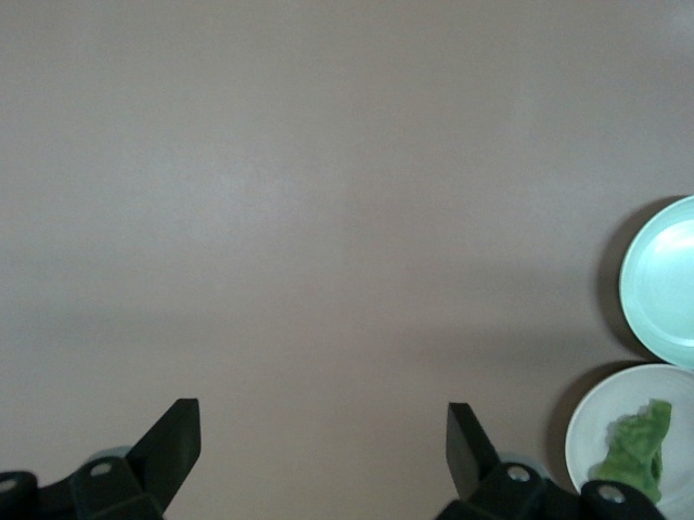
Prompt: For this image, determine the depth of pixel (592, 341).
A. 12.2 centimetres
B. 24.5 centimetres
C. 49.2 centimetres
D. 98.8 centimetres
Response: C.

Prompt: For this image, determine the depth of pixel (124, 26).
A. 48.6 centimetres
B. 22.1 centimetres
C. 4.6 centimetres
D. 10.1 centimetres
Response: A.

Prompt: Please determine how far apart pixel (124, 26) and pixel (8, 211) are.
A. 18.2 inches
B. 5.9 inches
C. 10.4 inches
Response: C.

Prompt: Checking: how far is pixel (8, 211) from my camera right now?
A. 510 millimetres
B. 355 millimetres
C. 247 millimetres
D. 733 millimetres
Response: A.

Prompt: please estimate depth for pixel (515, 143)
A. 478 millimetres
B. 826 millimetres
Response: A.

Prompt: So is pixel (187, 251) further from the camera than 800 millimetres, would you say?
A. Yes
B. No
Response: B.

